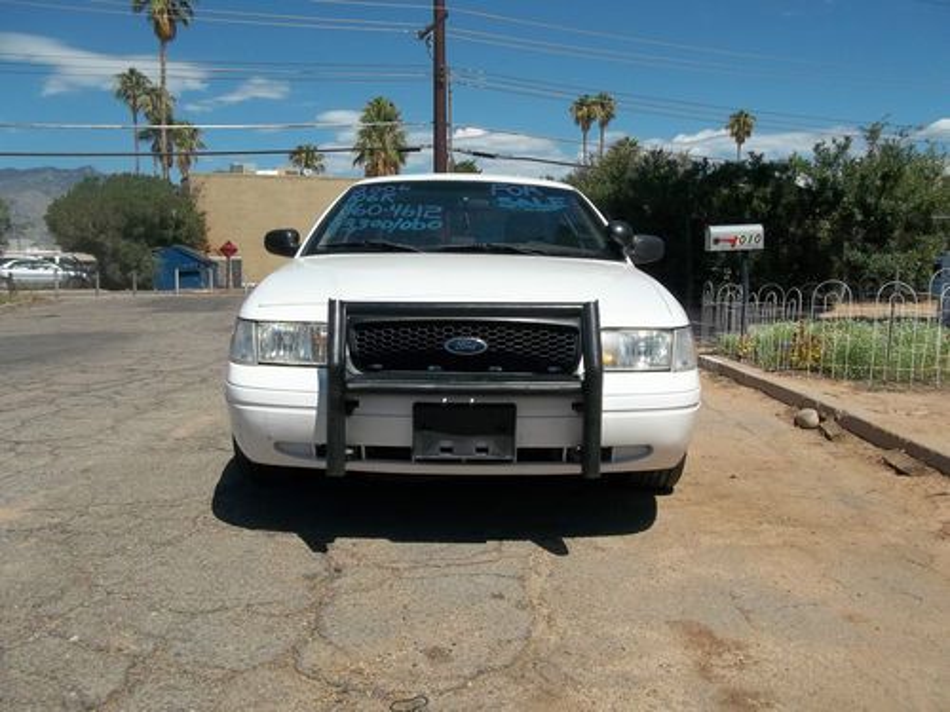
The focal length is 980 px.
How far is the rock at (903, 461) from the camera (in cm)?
575.4
